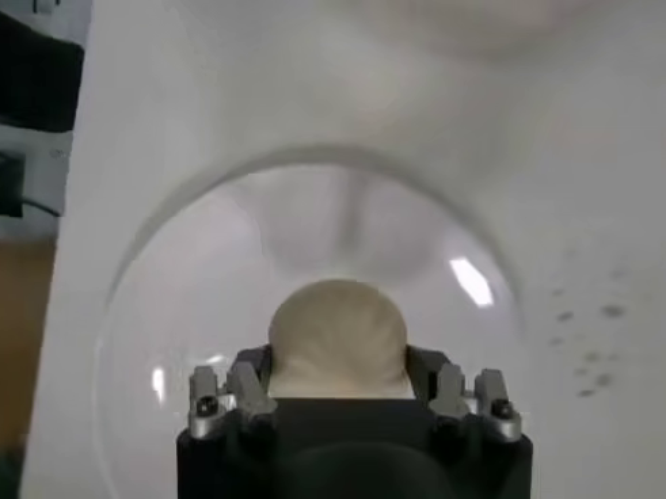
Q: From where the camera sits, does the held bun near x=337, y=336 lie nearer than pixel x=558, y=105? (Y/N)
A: Y.
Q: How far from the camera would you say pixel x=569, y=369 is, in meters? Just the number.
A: 0.366
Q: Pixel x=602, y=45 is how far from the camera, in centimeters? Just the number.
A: 37.9
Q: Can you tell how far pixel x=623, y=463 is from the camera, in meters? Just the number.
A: 0.375
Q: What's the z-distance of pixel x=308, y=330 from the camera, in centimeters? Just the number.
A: 22.6
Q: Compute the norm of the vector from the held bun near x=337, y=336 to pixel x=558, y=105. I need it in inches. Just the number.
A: 11.2
